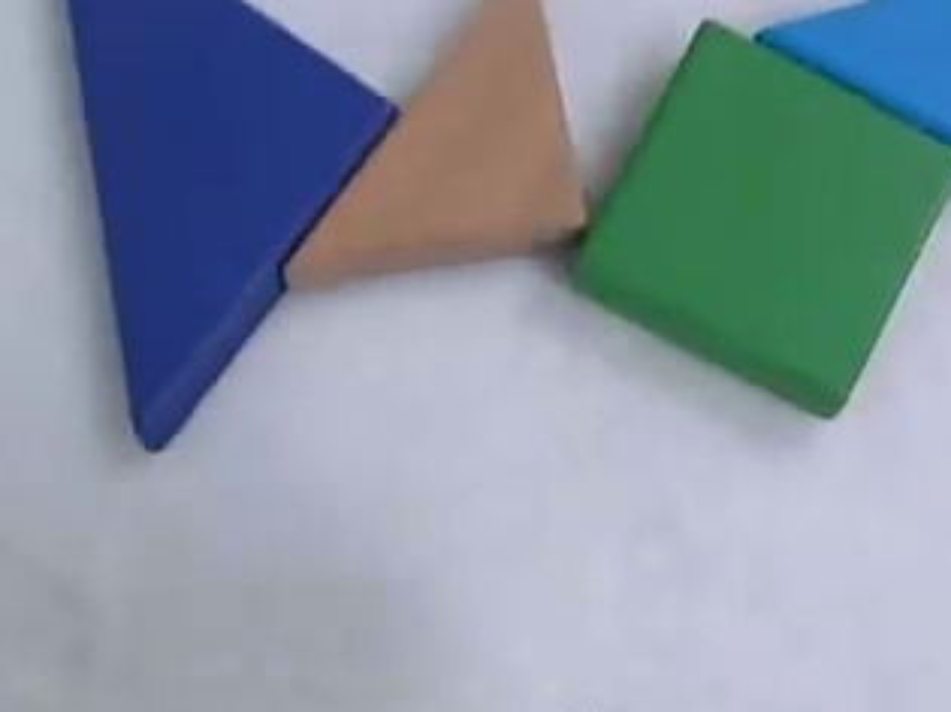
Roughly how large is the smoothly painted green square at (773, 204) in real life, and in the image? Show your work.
Physical size ≈ 3.7 cm
Edge pixels: (700, 352), (834, 84)
Apparent size = √((834 − 700)² + (352 − 84)²) = 300 px
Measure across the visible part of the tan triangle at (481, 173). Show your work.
Physical size ≈ 2.4 cm
Edge pixels: (402, 114), (566, 237)
Apparent size = √((566 − 402)² + (237 − 114)²) = 205 px
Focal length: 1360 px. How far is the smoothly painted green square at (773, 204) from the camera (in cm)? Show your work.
Distance = focal length × physical size / apparent size = 1360 × 3.7 / 300 = 16.8 cm
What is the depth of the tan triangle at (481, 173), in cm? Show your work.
Distance = focal length × physical size / apparent size = 1360 × 2.4 / 205 = 15.9 cm
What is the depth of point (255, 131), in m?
0.16
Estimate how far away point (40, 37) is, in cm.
16.6
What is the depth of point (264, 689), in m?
0.16
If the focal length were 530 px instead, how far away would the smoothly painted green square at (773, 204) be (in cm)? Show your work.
Distance = focal length × physical size / apparent size = 530 × 3.7 / 300 = 6.5 cm
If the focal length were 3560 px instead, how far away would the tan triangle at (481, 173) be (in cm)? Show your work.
Distance = focal length × physical size / apparent size = 3560 × 2.4 / 205 = 41.7 cm
